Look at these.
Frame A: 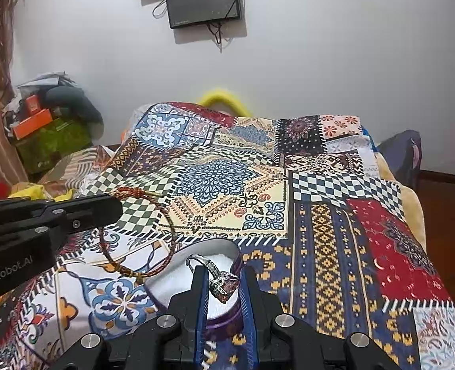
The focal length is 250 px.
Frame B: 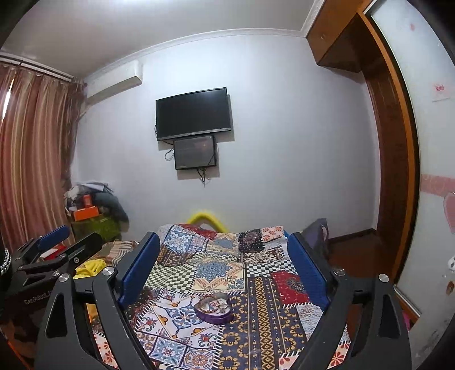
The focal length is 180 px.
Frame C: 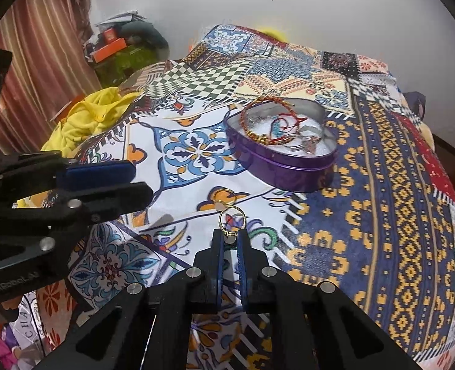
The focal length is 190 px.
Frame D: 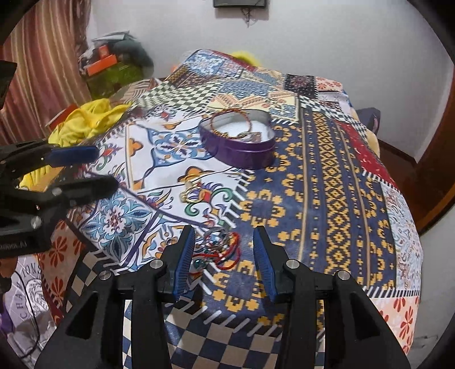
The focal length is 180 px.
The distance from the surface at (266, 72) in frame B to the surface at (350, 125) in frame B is 107.1 centimetres.
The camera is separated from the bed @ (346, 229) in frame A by 26.5 centimetres.
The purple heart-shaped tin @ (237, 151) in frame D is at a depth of 18.6 centimetres.
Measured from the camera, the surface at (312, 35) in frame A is 109.7 centimetres away.
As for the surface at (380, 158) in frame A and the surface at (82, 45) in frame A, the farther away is the surface at (82, 45) in frame A.
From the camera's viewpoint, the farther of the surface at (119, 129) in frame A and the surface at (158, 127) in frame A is the surface at (119, 129) in frame A.
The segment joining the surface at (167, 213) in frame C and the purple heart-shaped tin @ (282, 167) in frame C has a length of 8.9 centimetres.
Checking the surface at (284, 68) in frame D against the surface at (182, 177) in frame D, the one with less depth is the surface at (182, 177) in frame D.
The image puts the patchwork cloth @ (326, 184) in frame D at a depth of 17.0 centimetres.
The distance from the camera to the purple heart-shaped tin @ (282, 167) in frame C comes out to 13.0 centimetres.
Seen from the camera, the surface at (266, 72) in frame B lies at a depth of 148.0 centimetres.
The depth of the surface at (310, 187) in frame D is 16.8 centimetres.
